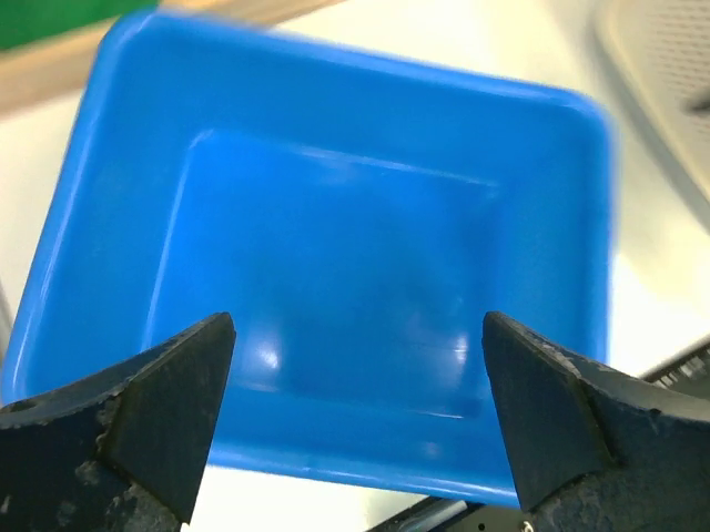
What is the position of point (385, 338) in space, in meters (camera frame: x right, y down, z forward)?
(0.023, 0.070, 0.411)

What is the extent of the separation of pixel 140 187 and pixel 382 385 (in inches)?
10.65

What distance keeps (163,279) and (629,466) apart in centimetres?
40.1

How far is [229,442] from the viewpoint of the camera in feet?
0.91

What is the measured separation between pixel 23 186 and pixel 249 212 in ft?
0.70

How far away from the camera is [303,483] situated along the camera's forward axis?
0.38 m

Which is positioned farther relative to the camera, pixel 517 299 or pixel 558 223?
pixel 517 299

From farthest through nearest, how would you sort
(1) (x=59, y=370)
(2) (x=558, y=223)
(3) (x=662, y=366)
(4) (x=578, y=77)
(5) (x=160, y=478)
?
(4) (x=578, y=77) → (3) (x=662, y=366) → (2) (x=558, y=223) → (1) (x=59, y=370) → (5) (x=160, y=478)

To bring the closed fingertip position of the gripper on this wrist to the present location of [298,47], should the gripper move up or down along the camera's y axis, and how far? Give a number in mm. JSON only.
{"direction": "up", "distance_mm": 184}

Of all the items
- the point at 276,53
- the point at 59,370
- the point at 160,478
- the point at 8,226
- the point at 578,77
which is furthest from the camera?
the point at 578,77

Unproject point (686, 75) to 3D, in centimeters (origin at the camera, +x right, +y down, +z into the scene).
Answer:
(31.8, -18.6, 42.0)

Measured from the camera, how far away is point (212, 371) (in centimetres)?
12.8

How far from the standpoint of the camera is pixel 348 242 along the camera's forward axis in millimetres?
424

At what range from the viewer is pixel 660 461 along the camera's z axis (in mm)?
61

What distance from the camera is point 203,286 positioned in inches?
15.81

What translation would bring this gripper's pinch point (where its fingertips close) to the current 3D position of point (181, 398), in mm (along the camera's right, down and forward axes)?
(-42, 14, -43)

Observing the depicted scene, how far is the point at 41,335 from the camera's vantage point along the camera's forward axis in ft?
0.87

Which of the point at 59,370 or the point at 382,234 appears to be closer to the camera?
the point at 59,370

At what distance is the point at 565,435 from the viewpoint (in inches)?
3.51

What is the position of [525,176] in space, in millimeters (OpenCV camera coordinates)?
(159, -86, 420)

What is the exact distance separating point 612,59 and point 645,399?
0.53 m

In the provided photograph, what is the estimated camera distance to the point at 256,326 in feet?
1.31

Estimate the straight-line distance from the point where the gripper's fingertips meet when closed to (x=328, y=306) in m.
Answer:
0.26

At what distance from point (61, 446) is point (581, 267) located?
341mm

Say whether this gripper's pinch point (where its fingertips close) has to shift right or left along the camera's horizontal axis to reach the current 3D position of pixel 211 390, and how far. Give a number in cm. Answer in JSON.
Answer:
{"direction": "left", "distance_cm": 4.2}

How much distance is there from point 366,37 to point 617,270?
0.37 metres
